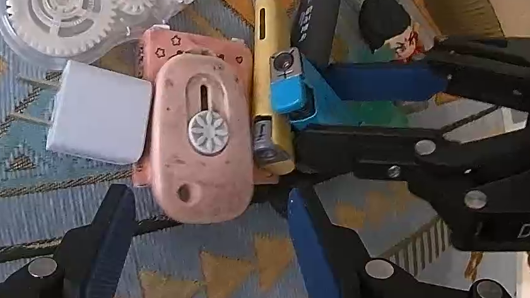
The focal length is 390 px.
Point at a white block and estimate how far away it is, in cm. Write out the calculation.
Position in the image: (101, 109)
Edges: (53, 104), (148, 122)
Size in the image = sqrt((148 - 53)**2 + (122 - 104)**2) = 97 px
True size ~ 2.9 cm
Distance = focal length * true size / size in the image = 390 * 2.9 / 97 = 11.7 cm
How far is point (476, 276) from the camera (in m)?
0.255
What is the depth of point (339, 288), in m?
0.072
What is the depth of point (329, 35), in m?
0.174
